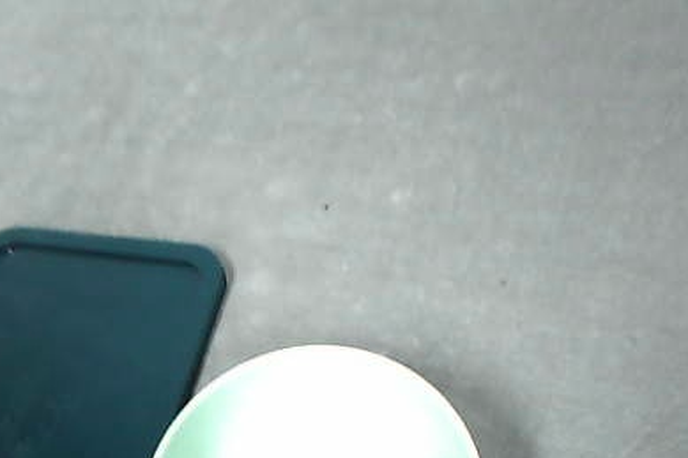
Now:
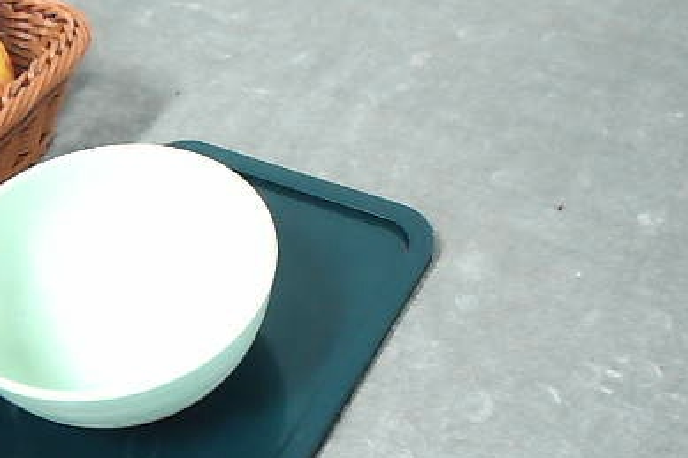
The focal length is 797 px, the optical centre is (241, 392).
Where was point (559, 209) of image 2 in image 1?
[326, 208]
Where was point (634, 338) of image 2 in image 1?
[395, 315]
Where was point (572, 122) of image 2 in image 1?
[328, 116]
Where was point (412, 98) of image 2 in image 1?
[192, 128]
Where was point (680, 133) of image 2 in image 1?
[421, 101]
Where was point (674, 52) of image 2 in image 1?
[412, 14]
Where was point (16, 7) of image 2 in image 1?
out of view
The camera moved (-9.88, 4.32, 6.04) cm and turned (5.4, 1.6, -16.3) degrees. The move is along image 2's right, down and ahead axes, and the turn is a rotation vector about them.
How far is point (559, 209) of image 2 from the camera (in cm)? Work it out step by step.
In image 1: (326, 208)
Lens distortion: small
With the camera's turn undone = (326, 208) rotated by (-5.4, -1.6, 16.3) degrees = (339, 312)
Disparity in x = 339 − 559 = -220 px
Pixels from centre = 339 − 241 = 98 px
Depth = (focal length × move right − pixels from centre × move ahead) / disparity = (797 × (-9.88) − 98 × 6.04) / (-220) = (-7874.36 − 591.92) / (-220) = -8466.28 / (-220) = 38.5 cm
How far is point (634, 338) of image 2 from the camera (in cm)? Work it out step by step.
In image 1: (395, 315)
Lens distortion: small
With the camera's turn undone = (395, 315) rotated by (-5.4, -1.6, 16.3) degrees = (377, 432)
Disparity in x = 377 − 634 = -257 px
Pixels from centre = 377 − 241 = 136 px
Depth = (focal length × move right − pixels from centre × move ahead) / disparity = (797 × (-9.88) − 136 × 6.04) / (-257) = (-7874.36 − 821.44) / (-257) = -8695.8 / (-257) = 33.8 cm
